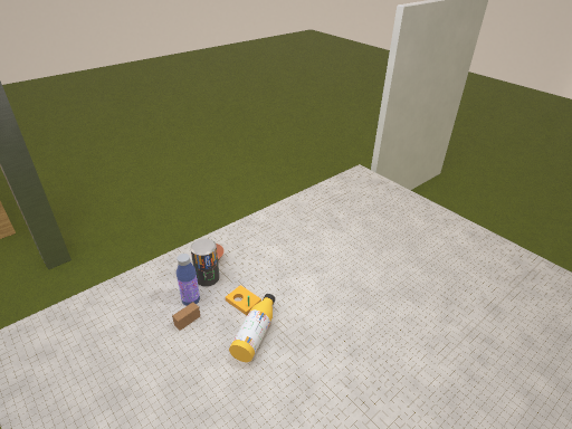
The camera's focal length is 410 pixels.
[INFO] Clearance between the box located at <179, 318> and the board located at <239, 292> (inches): 3
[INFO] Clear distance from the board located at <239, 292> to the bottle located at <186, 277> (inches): 3
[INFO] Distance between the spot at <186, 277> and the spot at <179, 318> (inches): 4
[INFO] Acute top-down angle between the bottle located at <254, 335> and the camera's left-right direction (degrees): 70
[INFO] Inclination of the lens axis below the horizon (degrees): 36
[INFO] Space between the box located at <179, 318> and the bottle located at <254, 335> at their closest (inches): 5
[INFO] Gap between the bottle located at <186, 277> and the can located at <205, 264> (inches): 1
